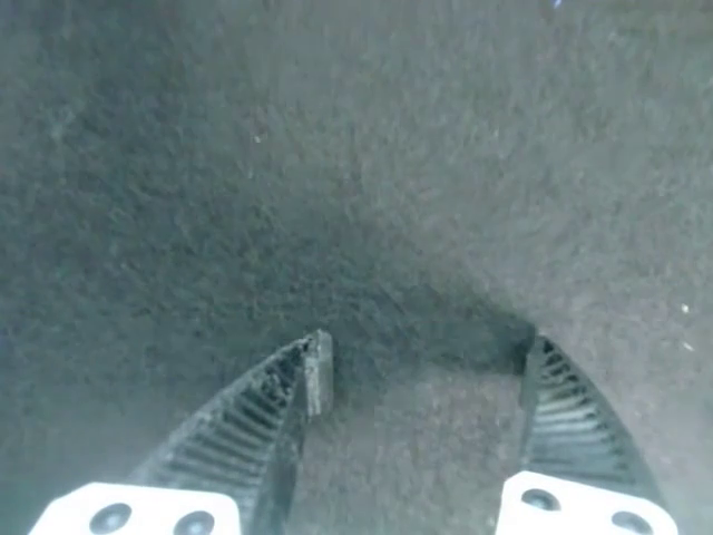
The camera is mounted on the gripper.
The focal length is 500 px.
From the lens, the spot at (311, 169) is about 12.8 centimeters away.
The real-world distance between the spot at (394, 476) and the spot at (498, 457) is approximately 2.8 centimeters.
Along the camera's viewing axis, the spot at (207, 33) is 12.5 centimeters out.
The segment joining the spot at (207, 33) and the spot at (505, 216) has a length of 8.7 centimeters.
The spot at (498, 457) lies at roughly 13.4 centimeters from the camera.
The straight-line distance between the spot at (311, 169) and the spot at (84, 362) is 8.0 centimeters.
